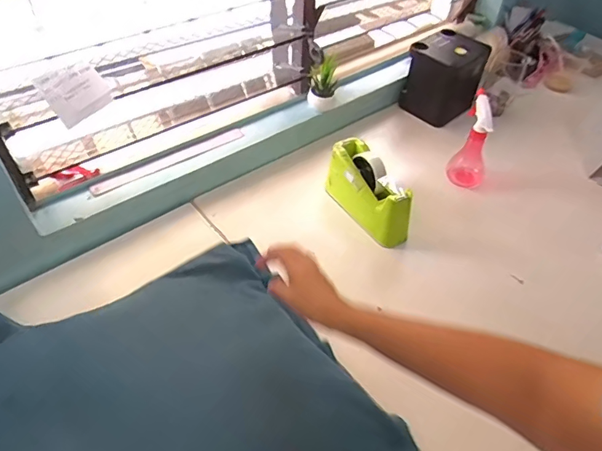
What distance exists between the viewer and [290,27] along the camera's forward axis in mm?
920

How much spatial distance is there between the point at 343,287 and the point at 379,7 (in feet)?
2.625

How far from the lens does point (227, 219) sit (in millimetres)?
859

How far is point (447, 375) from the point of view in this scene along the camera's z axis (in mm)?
428

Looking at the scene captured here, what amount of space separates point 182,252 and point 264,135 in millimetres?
290

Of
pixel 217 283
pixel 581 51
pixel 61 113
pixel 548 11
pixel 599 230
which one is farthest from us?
pixel 548 11

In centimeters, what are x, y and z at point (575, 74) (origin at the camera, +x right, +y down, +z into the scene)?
(71.3, -39.1, 118.7)

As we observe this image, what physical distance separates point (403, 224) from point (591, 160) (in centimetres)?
49.3

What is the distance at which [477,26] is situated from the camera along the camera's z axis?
1174 mm

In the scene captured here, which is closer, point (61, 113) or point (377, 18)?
point (61, 113)

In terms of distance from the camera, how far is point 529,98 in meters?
1.101

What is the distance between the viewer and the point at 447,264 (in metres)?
0.819

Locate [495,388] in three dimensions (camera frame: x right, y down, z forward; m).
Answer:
(0.172, 0.144, 0.402)

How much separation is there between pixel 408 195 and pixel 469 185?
26.2 cm

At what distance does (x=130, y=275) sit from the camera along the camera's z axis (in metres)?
0.845

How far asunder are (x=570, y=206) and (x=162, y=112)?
85.1cm

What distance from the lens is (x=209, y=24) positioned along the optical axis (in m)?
0.915

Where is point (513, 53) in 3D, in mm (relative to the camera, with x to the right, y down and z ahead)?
(489, -396, 1055)

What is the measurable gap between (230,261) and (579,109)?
896mm

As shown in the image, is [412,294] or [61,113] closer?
[61,113]

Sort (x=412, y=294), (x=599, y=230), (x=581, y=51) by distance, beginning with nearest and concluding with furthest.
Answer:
1. (x=412, y=294)
2. (x=599, y=230)
3. (x=581, y=51)

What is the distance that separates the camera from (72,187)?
78.3 cm

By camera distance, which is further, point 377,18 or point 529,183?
point 377,18
